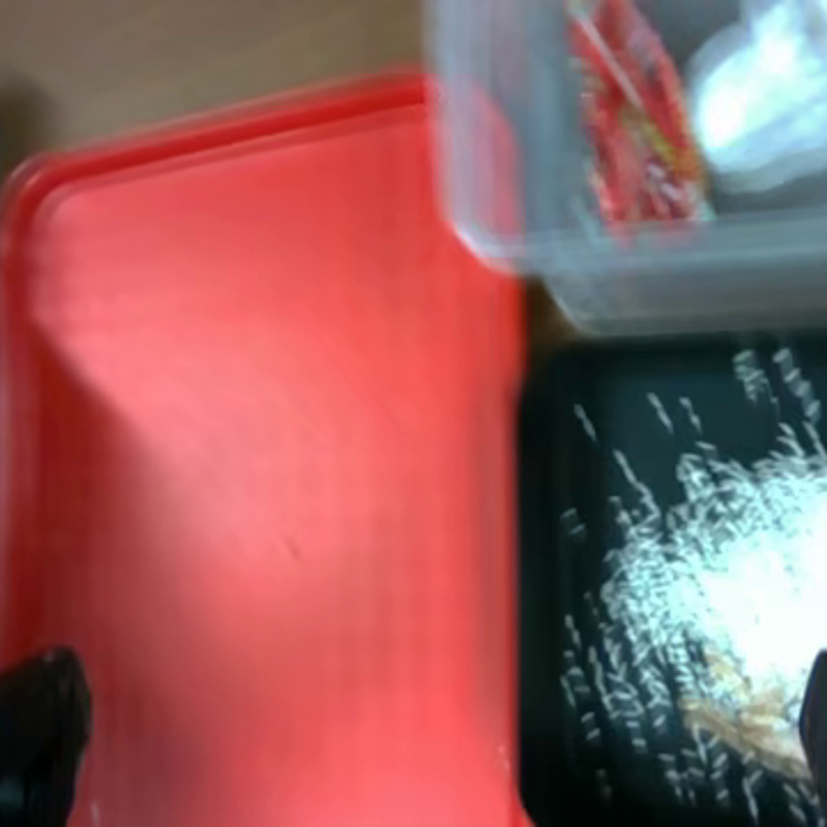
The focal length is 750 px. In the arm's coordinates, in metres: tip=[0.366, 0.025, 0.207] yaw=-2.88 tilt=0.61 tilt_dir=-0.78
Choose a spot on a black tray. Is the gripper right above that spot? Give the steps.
Black tray: at (586, 784)
Where the gripper would land: (628, 547)
Error right in the image ≈ -0.018 m
Error up in the image ≈ -0.094 m
Image right, in the arm's axes = (cos(yaw), sin(yaw)) = (cos(-2.88), sin(-2.88)) = (-0.966, -0.259)
Image up, in the arm's axes = (-sin(yaw), cos(yaw)) = (0.259, -0.966)
Move = error right × image right + error up × image up = -0.018 × (-0.966, -0.259) + (-0.094) × (0.259, -0.966) = (-0.007, 0.095) m
New position = tip + move = (0.366, 0.025) + (-0.007, 0.095) = (0.359, 0.120) m
Length of the move = √((-0.007)² + 0.095²) = 0.095 m
Lined up (within 0.02 m)? 0.095 ≥ 0.02, so no
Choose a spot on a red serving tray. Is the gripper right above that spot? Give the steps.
Red serving tray: at (260, 343)
Where the gripper would land: (628, 547)
Error right in the image ≈ -0.173 m
Error up in the image ≈ 0.091 m
Image right, in the arm's axes = (cos(yaw), sin(yaw)) = (cos(-2.88), sin(-2.88)) = (-0.966, -0.259)
Image up, in the arm's axes = (-sin(yaw), cos(yaw)) = (0.259, -0.966)
Move = error right × image right + error up × image up = -0.173 × (-0.966, -0.259) + 0.091 × (0.259, -0.966) = (0.191, -0.043) m
New position = tip + move = (0.366, 0.025) + (0.191, -0.043) = (0.557, -0.018) m
Length of the move = √(0.191² + (-0.043)²) = 0.196 m
Lined up (within 0.02 m)? 0.196 ≥ 0.02, so no
